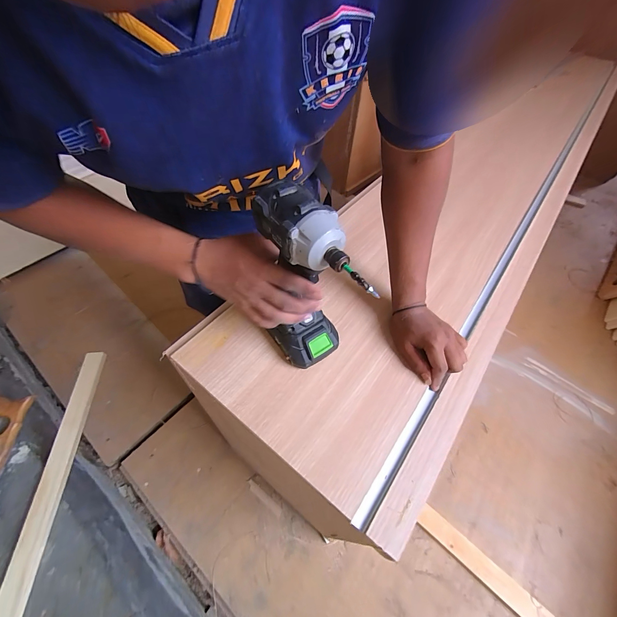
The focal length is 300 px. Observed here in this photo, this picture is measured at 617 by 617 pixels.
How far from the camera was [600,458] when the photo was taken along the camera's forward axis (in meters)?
1.006

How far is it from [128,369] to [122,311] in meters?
0.292

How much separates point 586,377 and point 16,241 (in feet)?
8.071

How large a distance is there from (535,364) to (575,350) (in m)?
0.192

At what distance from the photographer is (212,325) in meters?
0.481

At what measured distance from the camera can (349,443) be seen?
15.39 inches

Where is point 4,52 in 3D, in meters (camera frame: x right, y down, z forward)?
(-0.172, -0.145, 0.171)

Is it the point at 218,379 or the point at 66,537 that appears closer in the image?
the point at 218,379

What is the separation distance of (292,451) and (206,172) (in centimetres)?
32.9

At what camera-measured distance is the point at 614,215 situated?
183.3 centimetres

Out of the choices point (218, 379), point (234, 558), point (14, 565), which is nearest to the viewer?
point (218, 379)

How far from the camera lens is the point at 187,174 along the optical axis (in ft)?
0.880

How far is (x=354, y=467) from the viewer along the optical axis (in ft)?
1.224

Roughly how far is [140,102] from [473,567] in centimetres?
119.7

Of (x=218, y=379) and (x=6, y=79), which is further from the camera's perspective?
(x=218, y=379)

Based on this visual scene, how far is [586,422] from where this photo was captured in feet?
3.512

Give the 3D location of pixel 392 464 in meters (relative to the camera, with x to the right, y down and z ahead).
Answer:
(0.106, 0.197, 0.382)

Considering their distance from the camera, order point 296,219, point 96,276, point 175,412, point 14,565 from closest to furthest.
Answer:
1. point 296,219
2. point 14,565
3. point 175,412
4. point 96,276

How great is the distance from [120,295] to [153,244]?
3.851 feet

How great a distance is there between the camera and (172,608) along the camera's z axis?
668mm

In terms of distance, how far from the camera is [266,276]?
34.9 cm

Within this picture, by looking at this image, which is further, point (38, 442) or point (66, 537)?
point (38, 442)

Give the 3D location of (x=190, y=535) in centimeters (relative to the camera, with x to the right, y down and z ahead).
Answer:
(-33.4, 64.4, 85.8)
